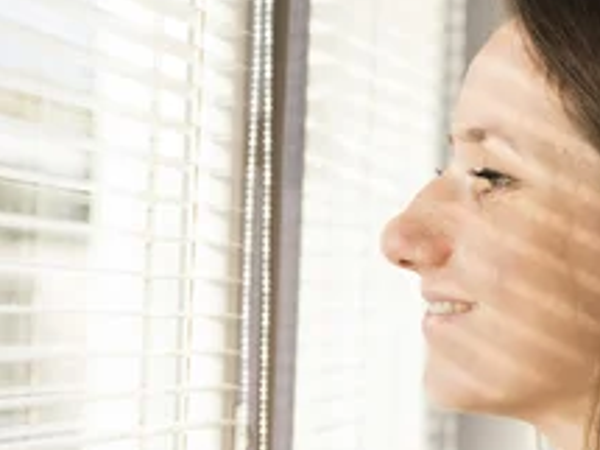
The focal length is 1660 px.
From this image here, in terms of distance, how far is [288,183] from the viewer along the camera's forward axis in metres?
1.19

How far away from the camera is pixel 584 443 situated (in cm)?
116

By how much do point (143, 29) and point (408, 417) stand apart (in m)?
0.76

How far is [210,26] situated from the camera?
1.22 meters

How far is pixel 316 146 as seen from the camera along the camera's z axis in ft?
4.68

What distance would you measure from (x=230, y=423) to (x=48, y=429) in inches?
8.3

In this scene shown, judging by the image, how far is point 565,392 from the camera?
44.4 inches

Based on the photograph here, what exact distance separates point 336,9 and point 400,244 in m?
0.39

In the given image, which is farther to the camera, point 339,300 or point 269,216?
point 339,300

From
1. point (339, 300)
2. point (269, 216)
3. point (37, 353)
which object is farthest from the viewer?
point (339, 300)

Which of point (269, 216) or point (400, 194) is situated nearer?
point (269, 216)

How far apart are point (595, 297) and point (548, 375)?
0.06 metres

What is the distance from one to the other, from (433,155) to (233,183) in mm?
557

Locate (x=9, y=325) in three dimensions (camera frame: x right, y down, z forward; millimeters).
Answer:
(-228, 79, 1305)

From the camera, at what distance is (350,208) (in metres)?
1.53

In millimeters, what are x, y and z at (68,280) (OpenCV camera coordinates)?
(-198, 48, 1421)

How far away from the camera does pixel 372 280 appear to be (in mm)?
1582

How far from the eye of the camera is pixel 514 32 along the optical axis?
1.14 m

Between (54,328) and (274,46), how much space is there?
0.41m

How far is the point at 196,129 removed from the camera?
3.75 feet

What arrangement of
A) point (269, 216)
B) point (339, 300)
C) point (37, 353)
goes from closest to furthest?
point (37, 353), point (269, 216), point (339, 300)

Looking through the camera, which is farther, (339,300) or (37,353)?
(339,300)

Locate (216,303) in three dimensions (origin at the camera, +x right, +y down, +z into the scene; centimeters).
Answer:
(-6, 6, 125)
